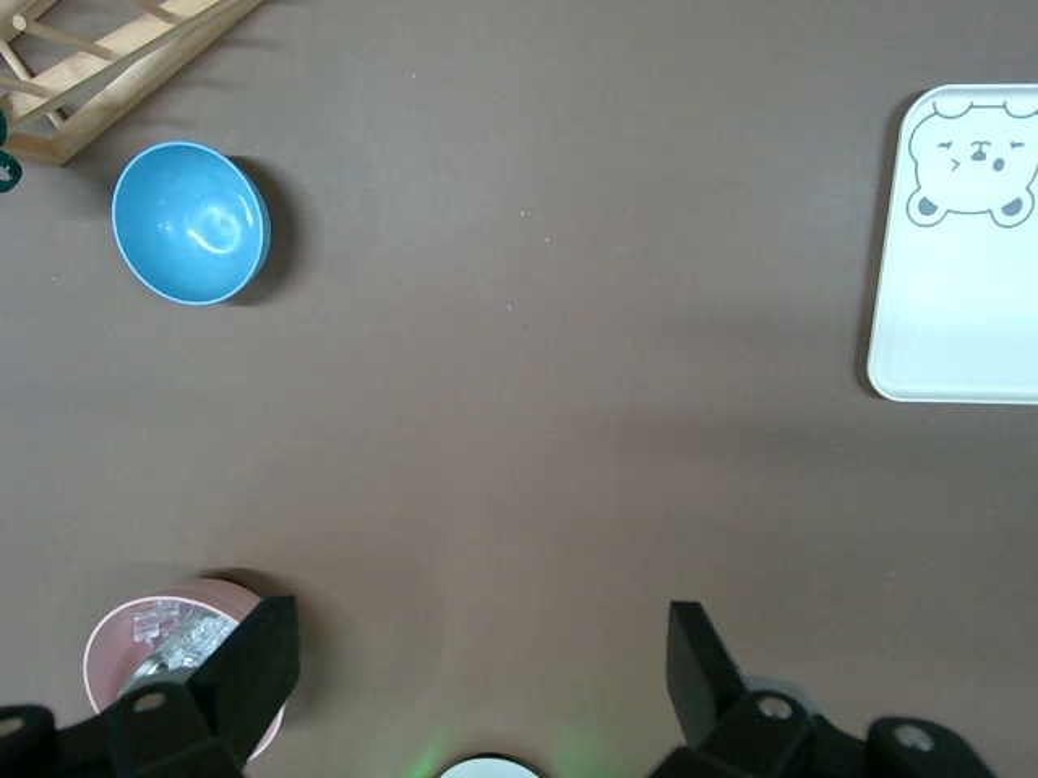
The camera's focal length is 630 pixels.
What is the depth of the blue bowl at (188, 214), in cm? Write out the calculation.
True size: about 13.2 cm
Edges: (136, 275), (240, 171)
Apparent size = sqrt((240 - 136)^2 + (275 - 171)^2) = 147 px
Distance from the camera = focal length * true size / apparent size = 630 * 13.2 / 147 = 56.6 cm
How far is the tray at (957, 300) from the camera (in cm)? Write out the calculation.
True size: about 27.0 cm
Edges: (952, 86), (952, 401)
Apparent size = 401 - 86 = 315 px
Distance from the camera = focal length * true size / apparent size = 630 * 27.0 / 315 = 54.0 cm
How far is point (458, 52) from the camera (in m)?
0.536
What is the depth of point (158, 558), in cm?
66.8
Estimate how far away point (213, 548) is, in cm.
66.1
